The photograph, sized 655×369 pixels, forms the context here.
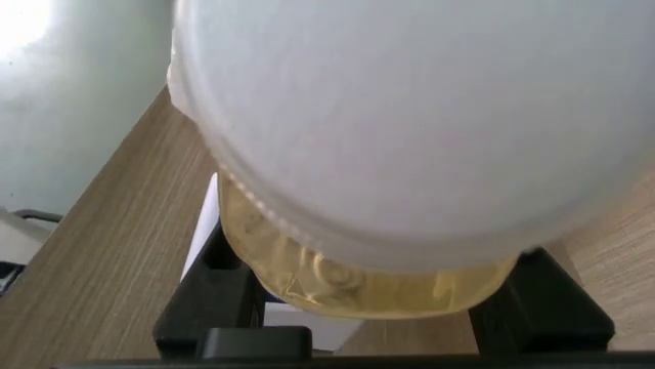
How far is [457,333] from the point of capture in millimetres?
212
